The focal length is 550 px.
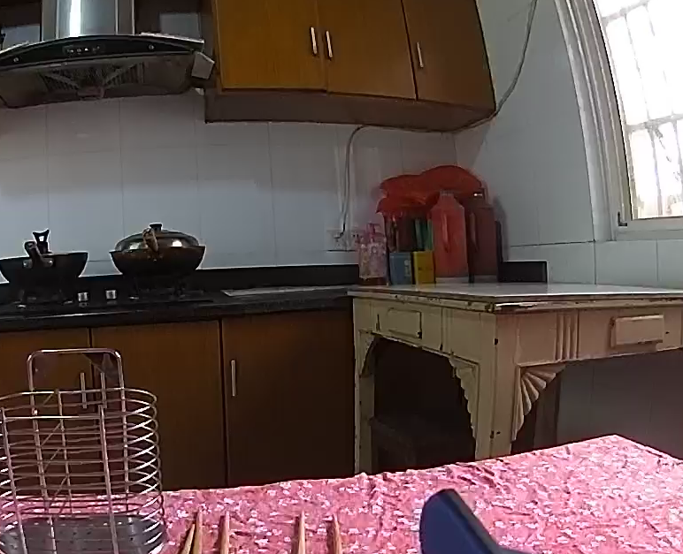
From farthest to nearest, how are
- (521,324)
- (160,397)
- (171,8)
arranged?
(171,8) → (160,397) → (521,324)

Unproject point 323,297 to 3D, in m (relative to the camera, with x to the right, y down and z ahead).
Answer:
(-0.055, 0.061, 1.639)

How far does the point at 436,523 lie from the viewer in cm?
10.4

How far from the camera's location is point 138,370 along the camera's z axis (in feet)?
4.697

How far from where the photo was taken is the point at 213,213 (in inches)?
81.08

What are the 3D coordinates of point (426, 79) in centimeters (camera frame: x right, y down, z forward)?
(35.6, -74.9, 198.1)

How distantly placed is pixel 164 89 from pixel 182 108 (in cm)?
11.2

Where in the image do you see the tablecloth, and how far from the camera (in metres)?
[641,524], 0.426 metres

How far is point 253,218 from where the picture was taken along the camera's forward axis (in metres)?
2.112

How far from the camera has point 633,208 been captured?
5.422ft

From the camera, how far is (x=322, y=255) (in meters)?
2.207

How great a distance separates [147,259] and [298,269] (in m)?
0.692

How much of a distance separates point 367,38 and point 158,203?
101.9 cm

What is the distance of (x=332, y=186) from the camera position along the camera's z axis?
2228 millimetres

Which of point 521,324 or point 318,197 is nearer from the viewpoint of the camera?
point 521,324

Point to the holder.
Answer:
(69, 466)

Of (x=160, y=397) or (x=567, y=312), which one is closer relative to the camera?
(x=567, y=312)

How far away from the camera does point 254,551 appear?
15.60 inches

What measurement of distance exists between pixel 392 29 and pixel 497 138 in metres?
0.587
